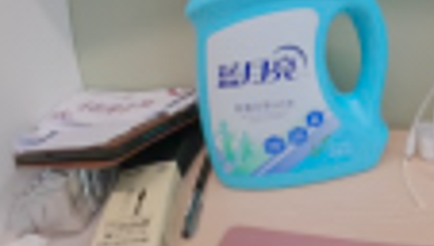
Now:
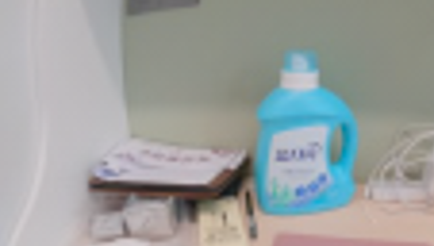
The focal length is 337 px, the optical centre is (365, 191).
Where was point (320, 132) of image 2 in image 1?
[301, 26]
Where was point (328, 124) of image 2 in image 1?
[316, 10]
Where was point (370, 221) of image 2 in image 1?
[414, 201]
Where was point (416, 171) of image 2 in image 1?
out of view
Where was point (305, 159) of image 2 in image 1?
[273, 81]
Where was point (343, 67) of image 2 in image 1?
out of view
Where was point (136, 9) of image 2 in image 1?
out of view
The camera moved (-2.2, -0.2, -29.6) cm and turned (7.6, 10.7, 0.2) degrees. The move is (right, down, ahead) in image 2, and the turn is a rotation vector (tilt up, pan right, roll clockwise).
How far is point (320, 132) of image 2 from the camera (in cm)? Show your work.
Same point in image 1: (301, 26)
Lens distortion: too large to triangulate
Depth ≈ 53.3 cm
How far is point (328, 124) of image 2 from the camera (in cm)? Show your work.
Same point in image 1: (316, 10)
Lens distortion: too large to triangulate
Depth ≈ 53.5 cm
